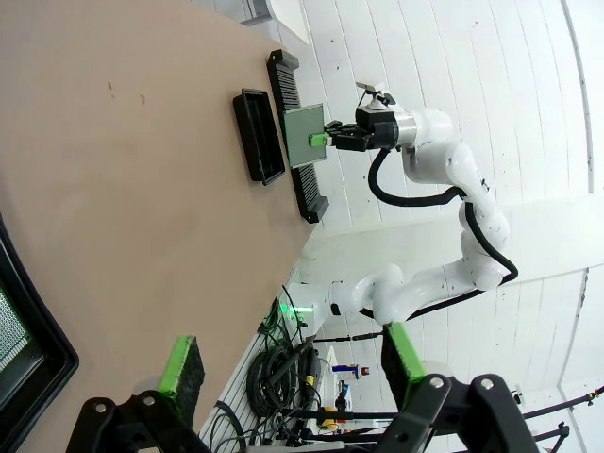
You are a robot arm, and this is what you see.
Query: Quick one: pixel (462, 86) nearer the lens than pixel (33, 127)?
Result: No
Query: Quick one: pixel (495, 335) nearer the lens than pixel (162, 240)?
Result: No
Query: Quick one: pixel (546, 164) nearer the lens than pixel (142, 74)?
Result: No
